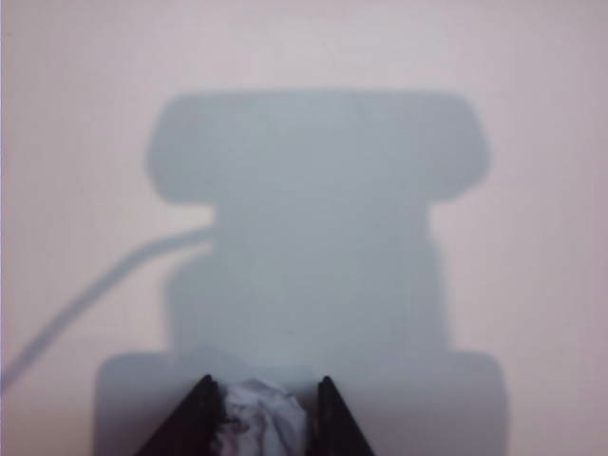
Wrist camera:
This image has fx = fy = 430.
[INFO] the spot at (369,290) depth from viewpoint: 10.6 centimetres.
[INFO] depth to the spot at (429,22): 10.6 centimetres.
[INFO] the spot at (372,113) z-depth: 10.6 centimetres.
[INFO] distance from camera to the spot at (113,125): 10.4 centimetres.
[INFO] the spot at (505,279) z-depth: 10.7 centimetres.
[INFO] sensor-to-spot at (91,322) distance: 10.4 centimetres.
